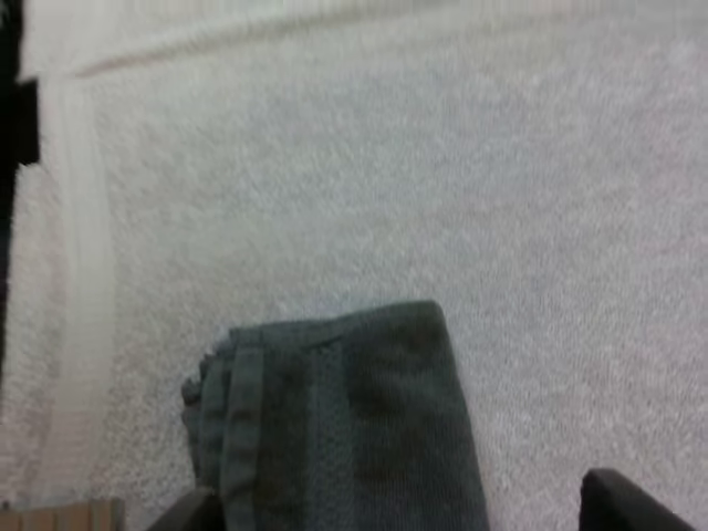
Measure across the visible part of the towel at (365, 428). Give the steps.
Physical span: about 14.6 cm
Edges: (191, 456), (468, 412)
Span in the image = sqrt((468 - 191)^2 + (456 - 412)^2) = 280 px
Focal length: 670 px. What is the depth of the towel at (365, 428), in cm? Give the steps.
Distance from the camera = focal length * physical span / span in the image = 670 * 14.6 / 280 = 34.9 cm
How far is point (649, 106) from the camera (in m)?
0.433
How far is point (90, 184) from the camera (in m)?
0.432
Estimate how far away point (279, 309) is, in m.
0.399
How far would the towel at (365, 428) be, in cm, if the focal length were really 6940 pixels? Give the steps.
Distance from the camera = focal length * physical span / span in the image = 6940 * 14.6 / 280 = 361.9 cm
